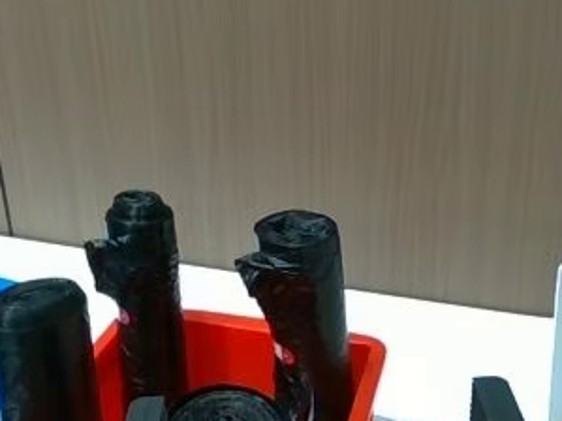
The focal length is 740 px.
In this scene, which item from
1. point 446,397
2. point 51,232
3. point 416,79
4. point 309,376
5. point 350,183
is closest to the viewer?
point 309,376

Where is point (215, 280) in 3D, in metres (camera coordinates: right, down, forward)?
(-0.060, 0.064, 0.684)

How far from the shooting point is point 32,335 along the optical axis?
12.64 inches

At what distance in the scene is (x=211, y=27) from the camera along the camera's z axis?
0.608m

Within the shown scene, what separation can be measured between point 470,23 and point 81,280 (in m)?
0.410

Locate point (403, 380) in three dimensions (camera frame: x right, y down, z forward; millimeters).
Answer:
(89, 124, 543)

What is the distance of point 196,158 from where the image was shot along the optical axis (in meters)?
0.663

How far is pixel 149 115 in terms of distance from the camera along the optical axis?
66.1 centimetres

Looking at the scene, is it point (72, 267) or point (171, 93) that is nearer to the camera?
point (171, 93)

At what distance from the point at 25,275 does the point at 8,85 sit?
179 millimetres

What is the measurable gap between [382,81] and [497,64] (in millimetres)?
89

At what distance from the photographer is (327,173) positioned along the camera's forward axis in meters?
0.627

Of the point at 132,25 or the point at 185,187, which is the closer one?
the point at 132,25

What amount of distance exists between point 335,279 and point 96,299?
326 mm

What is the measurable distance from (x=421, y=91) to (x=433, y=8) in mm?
64

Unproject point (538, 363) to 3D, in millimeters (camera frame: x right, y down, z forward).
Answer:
(195, 115, 558)

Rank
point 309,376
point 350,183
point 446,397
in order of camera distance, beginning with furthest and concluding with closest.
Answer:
point 350,183 → point 446,397 → point 309,376

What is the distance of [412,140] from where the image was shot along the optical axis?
590 mm

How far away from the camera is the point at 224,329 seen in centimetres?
48.4

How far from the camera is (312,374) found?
416 millimetres

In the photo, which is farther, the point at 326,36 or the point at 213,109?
the point at 213,109

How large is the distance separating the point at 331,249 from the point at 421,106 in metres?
0.233

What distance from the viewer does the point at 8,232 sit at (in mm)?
773
